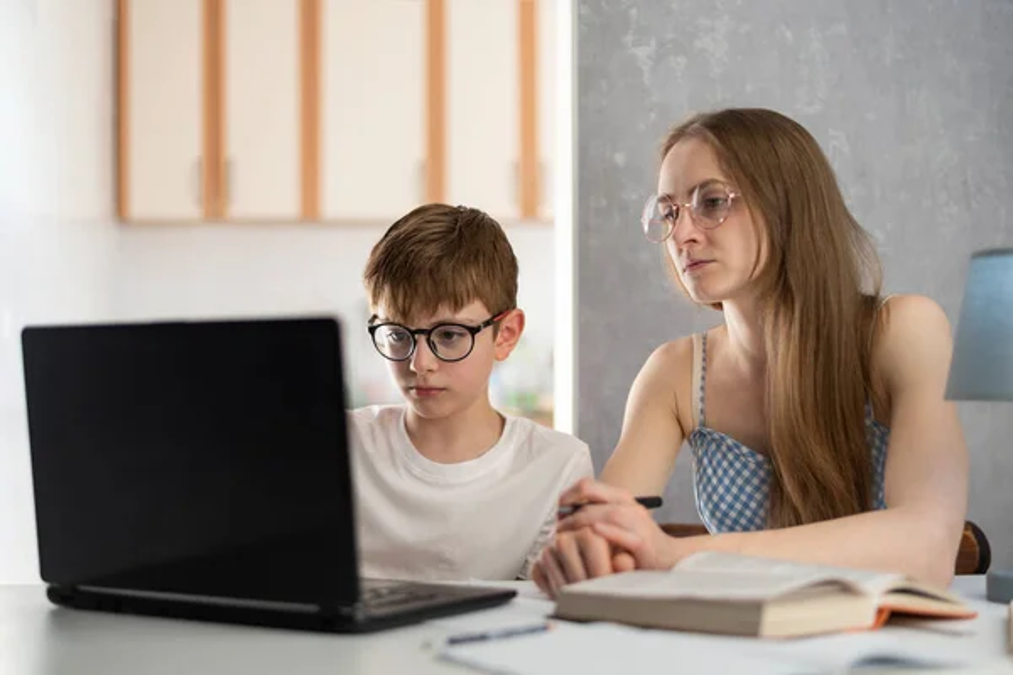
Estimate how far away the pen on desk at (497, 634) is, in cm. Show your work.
Opposite edges: (445, 641), (550, 626)
Real span ~ 7.9 cm
Span in the image = sqrt((550 - 445)**2 + (641 - 626)**2) = 106 px
Focal length ~ 1220 px
Depth = focal length * real span / span in the image = 1220 * 7.9 / 106 = 90.9 cm
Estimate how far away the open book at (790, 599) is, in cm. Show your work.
Opposite edges: (573, 584), (970, 618)
Real span ~ 31.2 cm
Span in the image = sqrt((970 - 573)**2 + (618 - 584)**2) = 398 px
Depth = focal length * real span / span in the image = 1220 * 31.2 / 398 = 95.6 cm
